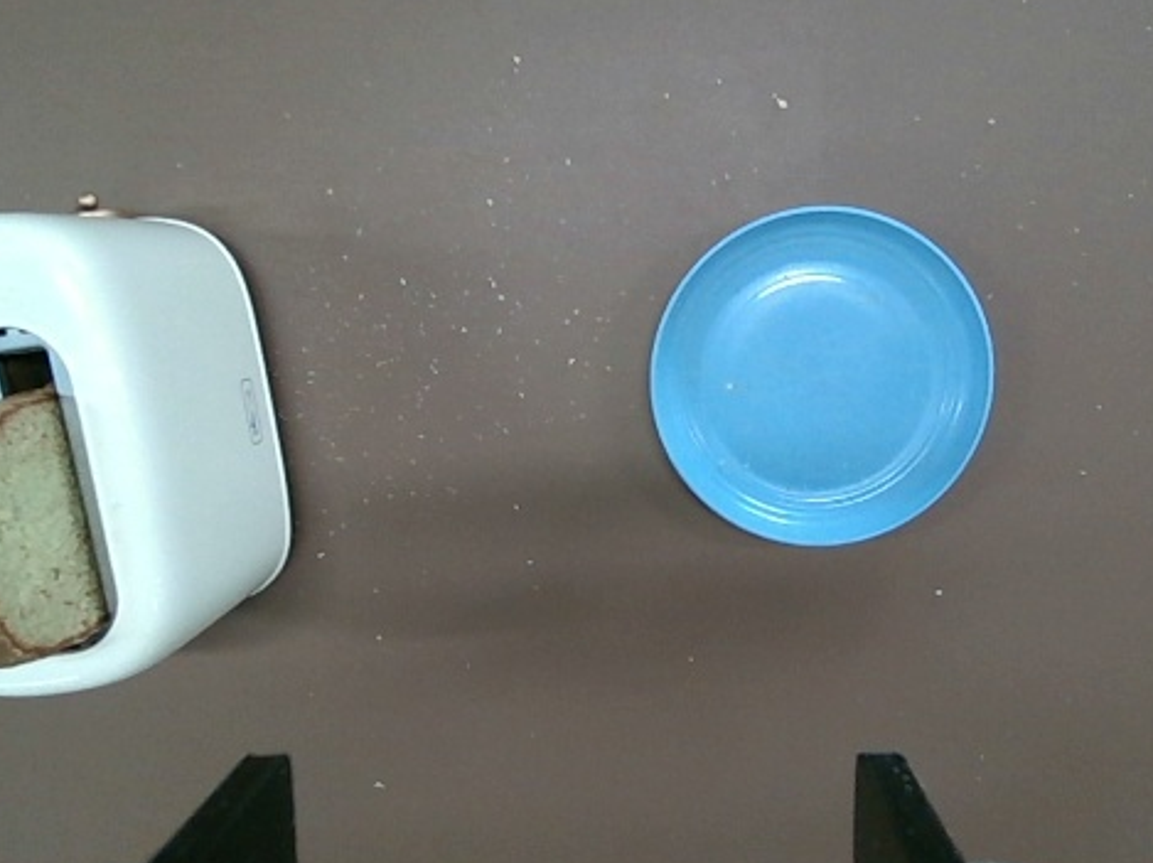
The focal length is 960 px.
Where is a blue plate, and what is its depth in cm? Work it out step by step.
Position in the image: (822, 360)
Opposite edges: (652, 376), (991, 376)
Size in the image = 991 − 652 = 339 px
Real size ≈ 19.6 cm
Distance = focal length × real size / size in the image = 960 × 19.6 / 339 = 55.5 cm
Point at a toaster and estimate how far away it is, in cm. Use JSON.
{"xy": [97, 303], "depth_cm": 41.9}
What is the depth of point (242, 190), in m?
0.561
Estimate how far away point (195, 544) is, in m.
0.460
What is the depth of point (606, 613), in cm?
59.9
